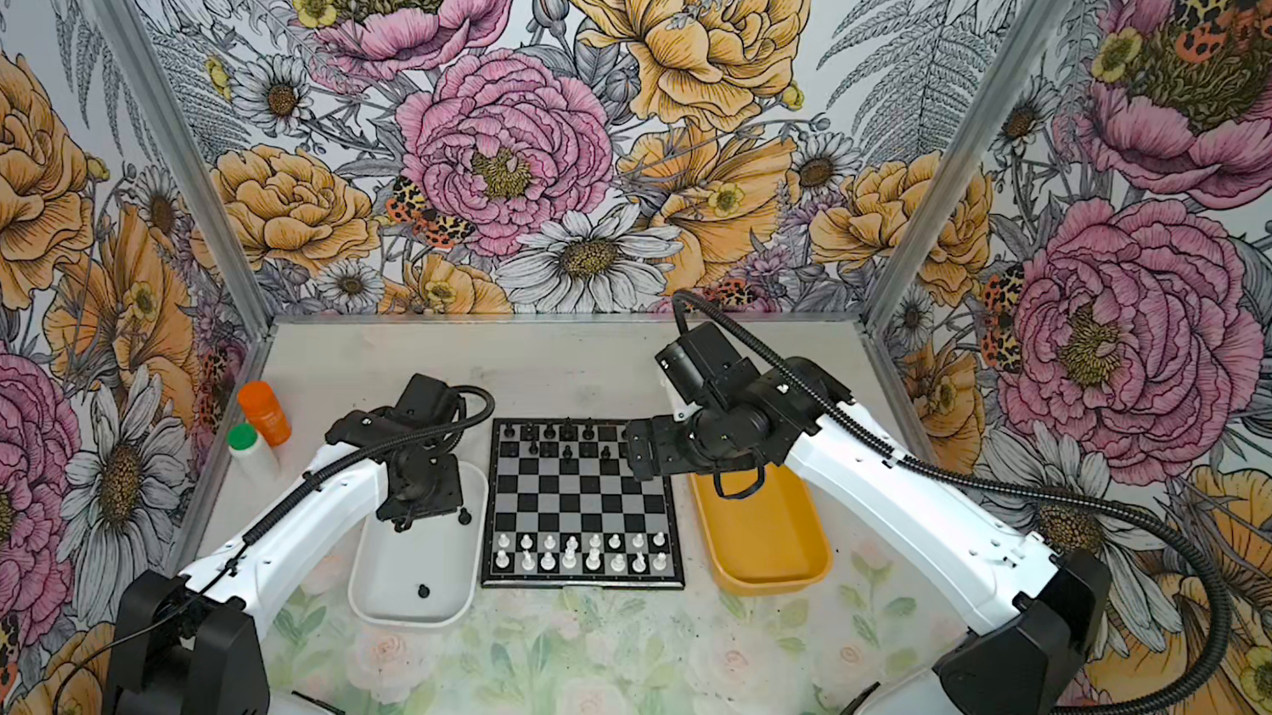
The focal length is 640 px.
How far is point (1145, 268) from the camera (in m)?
0.728
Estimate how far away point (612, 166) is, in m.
1.048
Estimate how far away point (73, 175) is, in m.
0.787
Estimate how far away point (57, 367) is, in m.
0.755
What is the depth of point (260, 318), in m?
1.258
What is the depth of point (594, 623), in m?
0.872
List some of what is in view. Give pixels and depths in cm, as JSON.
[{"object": "black white chess board", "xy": [567, 503], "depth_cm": 97.0}, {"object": "orange bottle", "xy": [262, 408], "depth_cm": 100.2}]
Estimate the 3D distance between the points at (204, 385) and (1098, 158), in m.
1.318
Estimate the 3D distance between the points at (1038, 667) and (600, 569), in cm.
55.3
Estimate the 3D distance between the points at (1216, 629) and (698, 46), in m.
0.822
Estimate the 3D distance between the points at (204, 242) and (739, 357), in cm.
92.7
